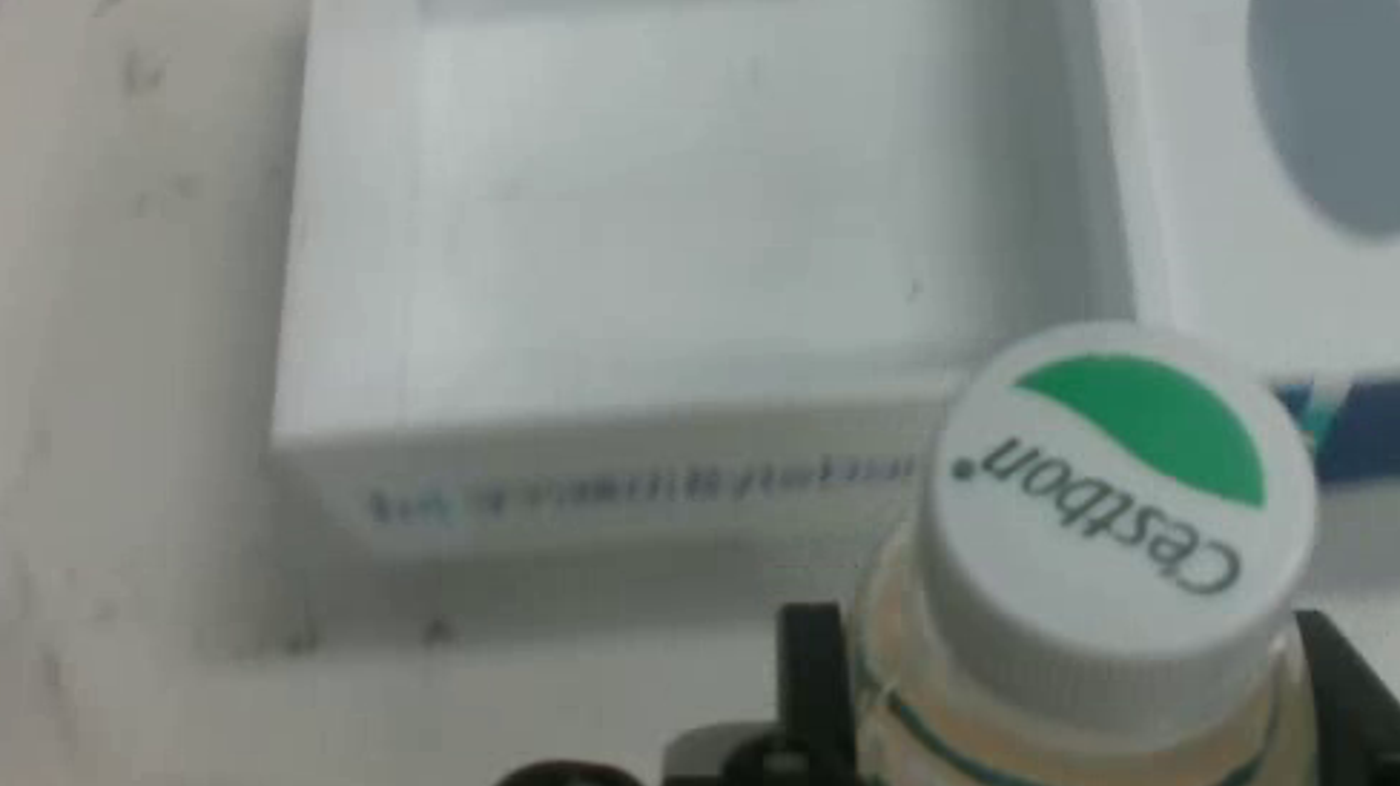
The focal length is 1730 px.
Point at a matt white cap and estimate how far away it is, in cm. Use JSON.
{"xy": [1117, 526], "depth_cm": 14.2}
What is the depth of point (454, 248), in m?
0.487
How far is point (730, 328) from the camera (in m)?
0.464
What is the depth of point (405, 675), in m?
0.433
